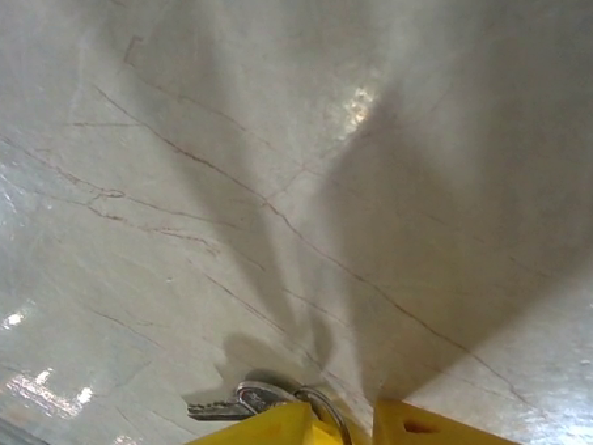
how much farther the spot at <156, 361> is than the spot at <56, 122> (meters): 0.038
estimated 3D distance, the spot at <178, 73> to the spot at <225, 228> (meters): 0.024
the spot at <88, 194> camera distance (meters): 0.089
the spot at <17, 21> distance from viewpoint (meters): 0.071
